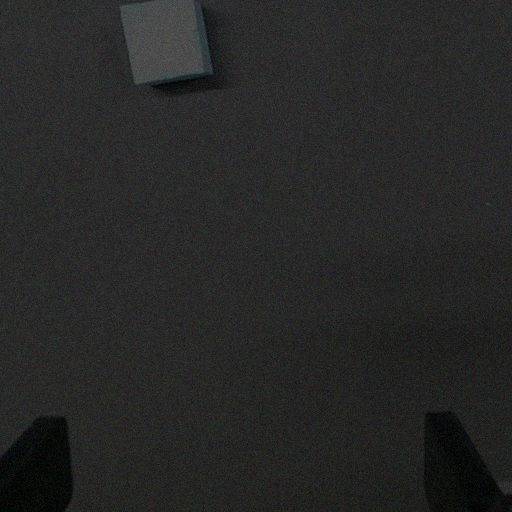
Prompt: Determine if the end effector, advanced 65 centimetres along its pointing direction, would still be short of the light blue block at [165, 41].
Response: No.

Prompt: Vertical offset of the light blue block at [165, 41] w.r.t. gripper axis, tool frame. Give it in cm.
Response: Up: 17.9 centimetres.

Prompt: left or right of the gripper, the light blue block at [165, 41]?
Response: Left.

